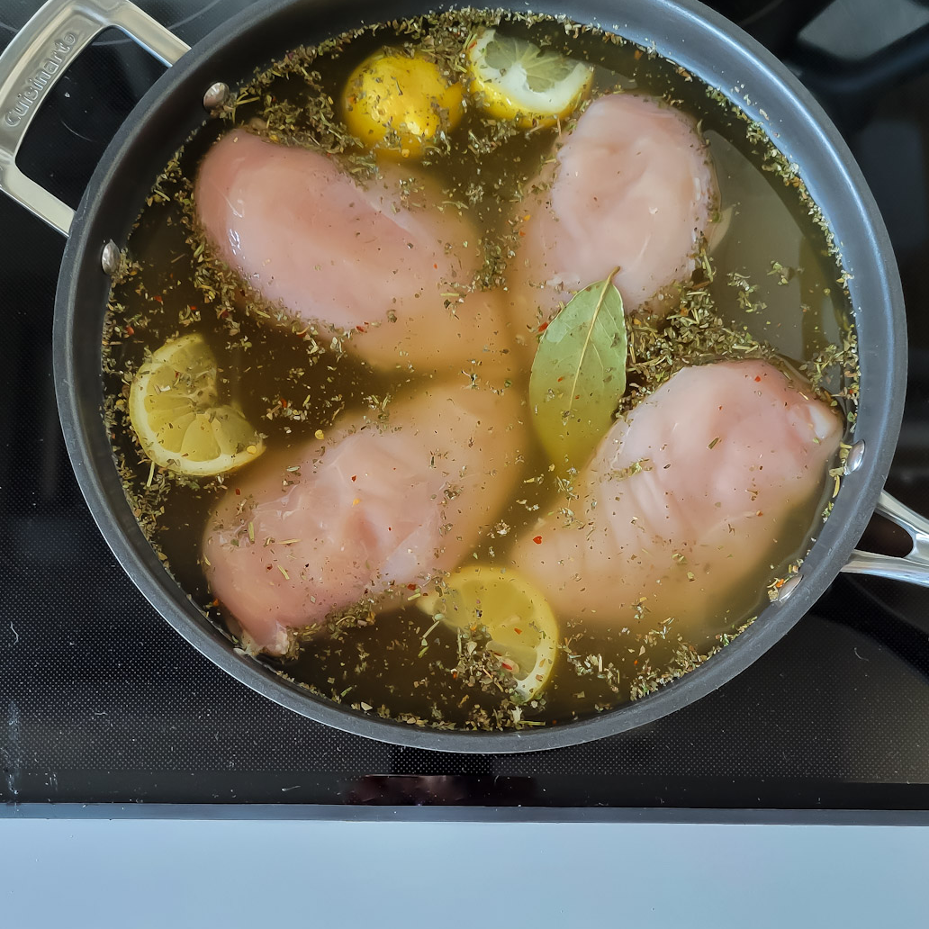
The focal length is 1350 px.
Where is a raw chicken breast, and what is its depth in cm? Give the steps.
Location: (688, 500)
Edges: (558, 611), (812, 395)
Apparent span = √((812 - 558)² + (611 - 395)²) = 333 px
Real span ≈ 13.0 cm
Depth = focal length · real span / apparent span = 1350 · 13.0 / 333 = 52.7 cm
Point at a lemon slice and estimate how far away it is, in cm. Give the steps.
Location: (188, 413)
Edges: (154, 352), (223, 471)
Apparent span = √((223 - 154)² + (471 - 352)²) = 138 px
Real span ≈ 5.2 cm
Depth = focal length · real span / apparent span = 1350 · 5.2 / 138 = 50.9 cm
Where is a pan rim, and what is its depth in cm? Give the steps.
Location: (681, 19)
Edges: (67, 444), (884, 241)
Apparent span = √((884 - 67)² + (444 - 241)²) = 842 px
Real span ≈ 29.1 cm
Depth = focal length · real span / apparent span = 1350 · 29.1 / 842 = 46.7 cm
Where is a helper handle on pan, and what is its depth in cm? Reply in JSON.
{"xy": [38, 76], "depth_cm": 48.1}
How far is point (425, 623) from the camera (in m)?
0.518
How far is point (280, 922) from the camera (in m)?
0.452
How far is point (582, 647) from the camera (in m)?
0.519
